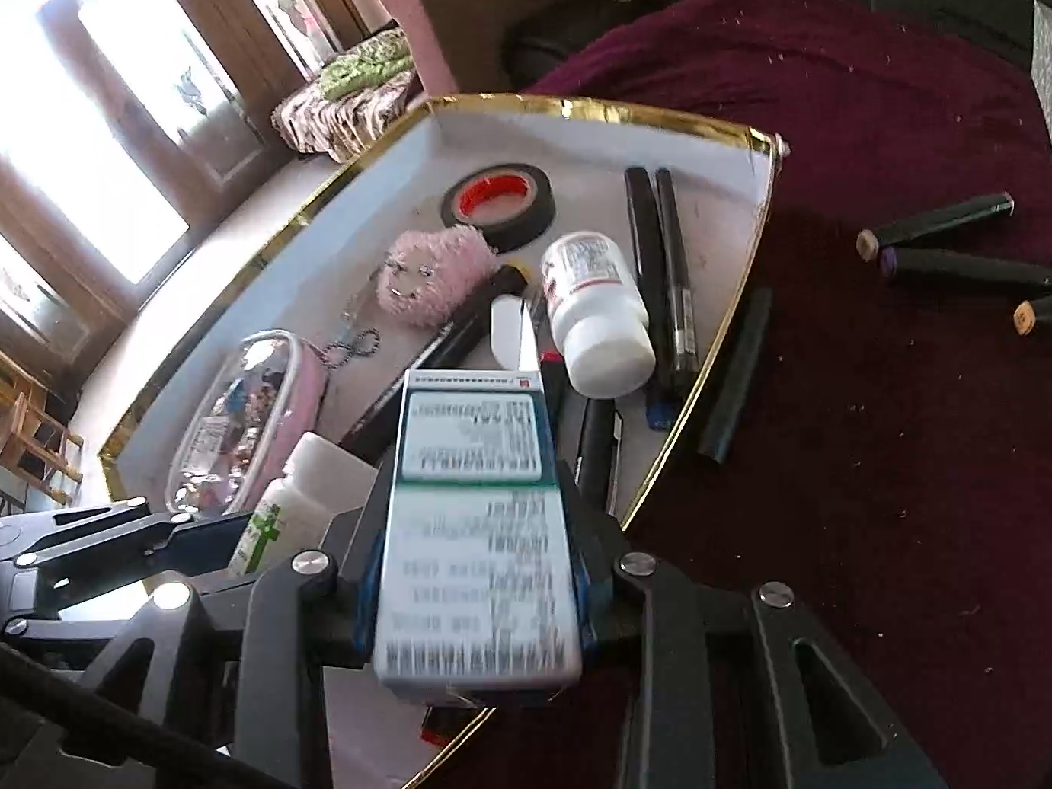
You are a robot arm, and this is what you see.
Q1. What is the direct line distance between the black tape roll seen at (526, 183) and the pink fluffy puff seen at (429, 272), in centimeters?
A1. 7.9

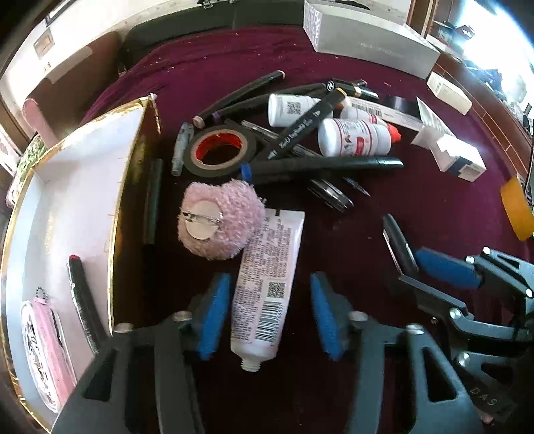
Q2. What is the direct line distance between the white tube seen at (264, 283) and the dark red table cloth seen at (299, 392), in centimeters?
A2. 7.6

